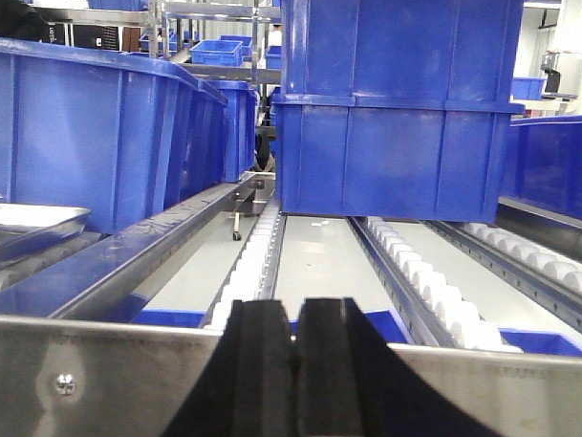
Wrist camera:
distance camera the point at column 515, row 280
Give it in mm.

about 533 mm

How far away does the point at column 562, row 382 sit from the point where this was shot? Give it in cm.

about 18.5 cm

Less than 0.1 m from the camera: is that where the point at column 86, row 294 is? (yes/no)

no

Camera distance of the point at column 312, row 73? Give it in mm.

about 670 mm

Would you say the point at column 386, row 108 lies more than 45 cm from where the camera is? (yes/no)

yes

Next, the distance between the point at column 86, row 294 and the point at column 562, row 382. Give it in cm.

about 22.1 cm

